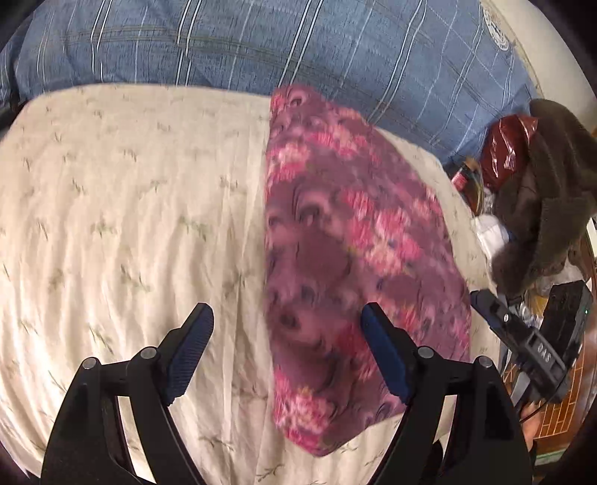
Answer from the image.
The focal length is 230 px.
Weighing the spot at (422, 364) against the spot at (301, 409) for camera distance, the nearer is the spot at (422, 364).
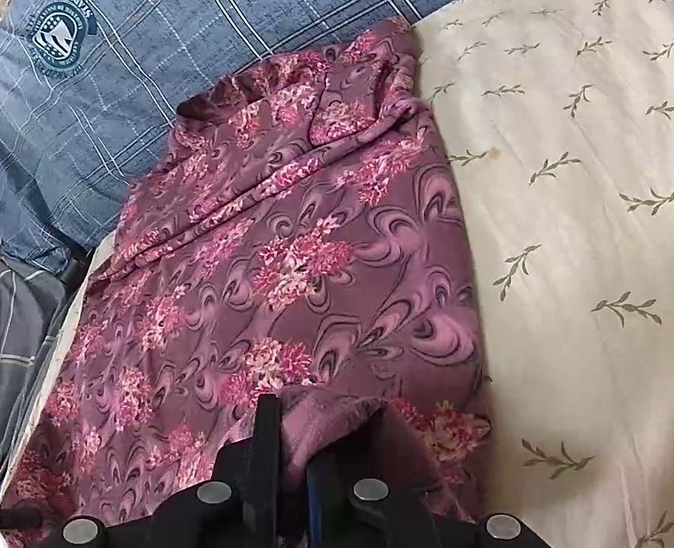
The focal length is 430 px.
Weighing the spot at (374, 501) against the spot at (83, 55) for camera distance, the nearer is the spot at (374, 501).
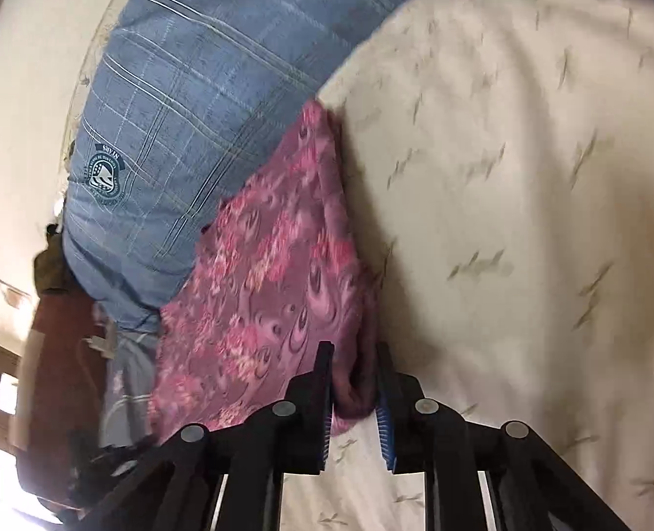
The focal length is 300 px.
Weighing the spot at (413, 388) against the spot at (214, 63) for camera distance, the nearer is the spot at (413, 388).
